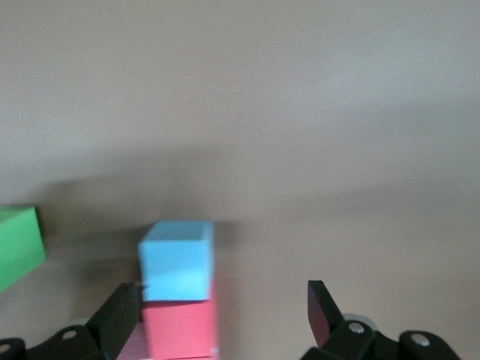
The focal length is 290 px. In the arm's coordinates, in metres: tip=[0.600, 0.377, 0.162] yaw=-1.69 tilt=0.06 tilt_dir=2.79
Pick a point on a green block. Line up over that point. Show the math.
Green block: at (19, 244)
Where the gripper would land: (232, 209)
Offset right in the picture: about -0.214 m
Offset up in the picture: about -0.026 m
Picture right, in the arm's axes = (cos(yaw), sin(yaw)) = (cos(-1.69), sin(-1.69)) = (-0.119, -0.993)
Picture up, in the arm's axes = (-sin(yaw), cos(yaw)) = (0.993, -0.119)
Move = offset right * picture right + offset up * picture up = -0.214 * (-0.119, -0.993) + (-0.026) * (0.993, -0.119) = (0.000, 0.216) m
Goal = tip + move = (0.600, 0.377) + (0.000, 0.216) = (0.600, 0.593) m
Length of the move = sqrt(0.000^2 + 0.216^2) = 0.216 m
Lined up before moving (within 0.02 m)? 0.216 >= 0.02, so no
